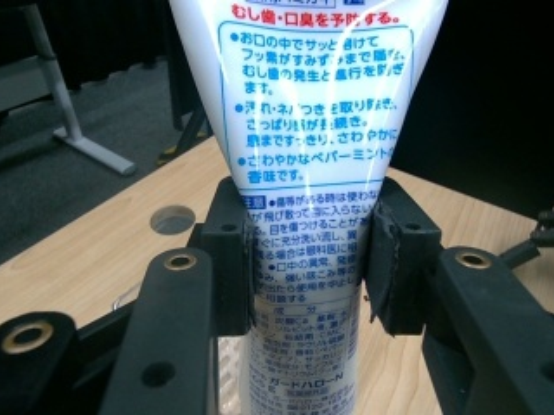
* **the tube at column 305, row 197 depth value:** 8.7 centimeters.
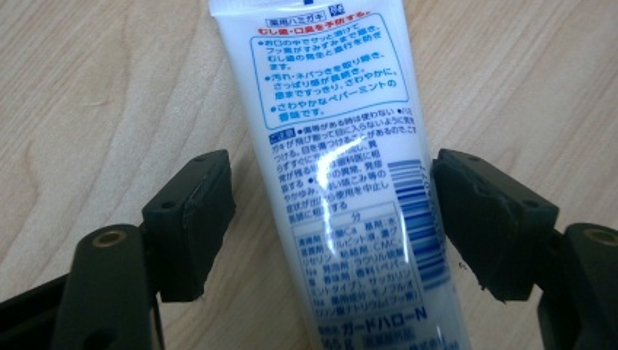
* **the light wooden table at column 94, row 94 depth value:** 10.6 centimeters.
